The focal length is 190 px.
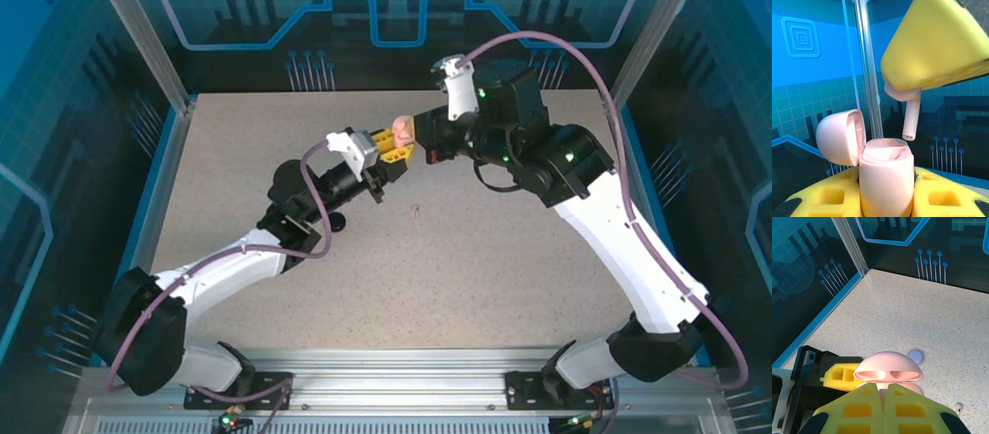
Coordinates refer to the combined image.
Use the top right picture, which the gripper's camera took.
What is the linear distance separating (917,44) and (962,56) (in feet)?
0.053

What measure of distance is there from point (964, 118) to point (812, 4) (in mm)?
631

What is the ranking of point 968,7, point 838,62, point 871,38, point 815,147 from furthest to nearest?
point 871,38 > point 838,62 > point 815,147 > point 968,7

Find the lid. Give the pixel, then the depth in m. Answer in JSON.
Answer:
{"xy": [839, 136], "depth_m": 0.077}

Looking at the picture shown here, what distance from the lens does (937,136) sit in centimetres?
71.9

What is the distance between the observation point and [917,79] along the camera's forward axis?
72mm

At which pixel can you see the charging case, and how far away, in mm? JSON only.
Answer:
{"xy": [884, 188], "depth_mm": 65}

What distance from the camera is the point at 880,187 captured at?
0.212 ft

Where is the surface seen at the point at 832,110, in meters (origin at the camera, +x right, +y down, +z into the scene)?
(-0.170, 0.008, 0.678)

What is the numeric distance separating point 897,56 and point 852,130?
1.44 inches

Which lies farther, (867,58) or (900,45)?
(867,58)

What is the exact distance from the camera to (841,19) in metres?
0.703

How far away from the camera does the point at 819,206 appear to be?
0.208 ft

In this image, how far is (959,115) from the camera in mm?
651

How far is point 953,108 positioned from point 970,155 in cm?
18.0

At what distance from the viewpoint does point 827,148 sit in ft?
0.259

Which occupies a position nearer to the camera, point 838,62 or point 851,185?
point 851,185

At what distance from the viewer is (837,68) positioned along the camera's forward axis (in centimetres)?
69.5

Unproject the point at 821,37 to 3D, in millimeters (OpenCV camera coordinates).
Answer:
(-197, -240, 637)

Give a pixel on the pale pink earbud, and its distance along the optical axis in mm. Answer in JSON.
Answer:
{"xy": [910, 117], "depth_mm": 84}
